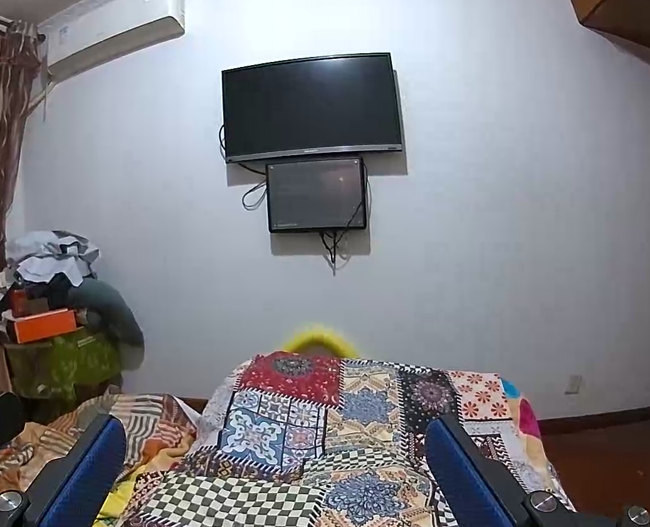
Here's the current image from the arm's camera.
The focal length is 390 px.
Quick sanity check: point (541, 246) more than 4 metres out from the camera? Reply YES or NO.

NO.

What's the camera's distance to point (219, 216) in m? Leave out the unit.

1.66

So how far is point (365, 357) from point (598, 312) in m? Leave out the unit.

1.17

Estimate depth: point (128, 374). Answer in m. Leave out the unit.

1.77

What's the z-distance of point (239, 297) from the camera in m? Leave out the unit.

1.68

From this vantage point, how far off is point (598, 312) in m? Leave out the unit.

1.50

